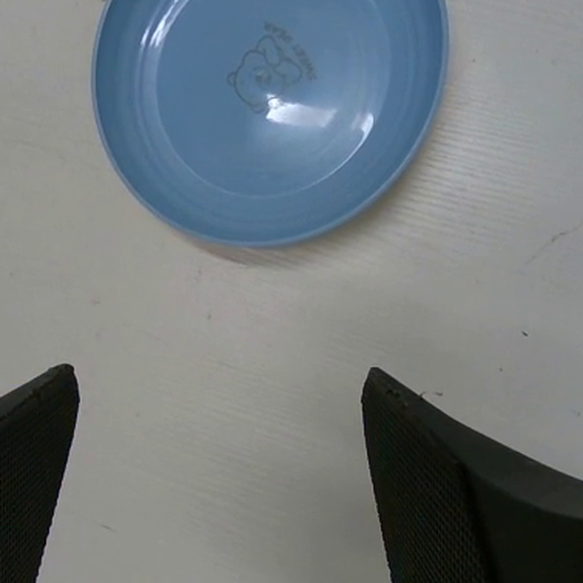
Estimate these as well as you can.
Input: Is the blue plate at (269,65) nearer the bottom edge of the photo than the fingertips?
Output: no
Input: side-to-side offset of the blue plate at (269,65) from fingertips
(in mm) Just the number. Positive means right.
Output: 19
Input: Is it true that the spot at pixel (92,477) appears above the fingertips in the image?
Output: no
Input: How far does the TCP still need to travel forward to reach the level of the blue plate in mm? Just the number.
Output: 249
